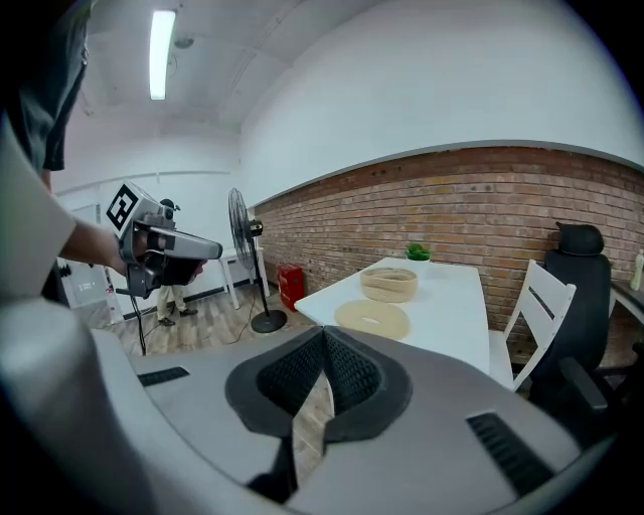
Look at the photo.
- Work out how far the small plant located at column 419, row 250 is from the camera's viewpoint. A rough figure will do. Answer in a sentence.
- Its depth is about 63 cm.
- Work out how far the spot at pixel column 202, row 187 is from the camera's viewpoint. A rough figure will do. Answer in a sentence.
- Its depth is about 213 cm.
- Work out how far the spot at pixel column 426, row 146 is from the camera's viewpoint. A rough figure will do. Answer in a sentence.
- Its depth is about 65 cm.
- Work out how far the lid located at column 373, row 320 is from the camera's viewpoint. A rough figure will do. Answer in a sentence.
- Its depth is about 42 cm.
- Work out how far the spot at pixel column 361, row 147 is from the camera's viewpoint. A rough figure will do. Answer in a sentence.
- Its depth is about 92 cm.
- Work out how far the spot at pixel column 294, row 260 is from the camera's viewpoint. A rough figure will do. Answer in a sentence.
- Its depth is about 201 cm.
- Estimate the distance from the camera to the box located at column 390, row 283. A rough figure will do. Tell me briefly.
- About 50 cm.
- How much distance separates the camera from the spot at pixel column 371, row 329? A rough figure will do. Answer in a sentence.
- Its depth is about 39 cm.
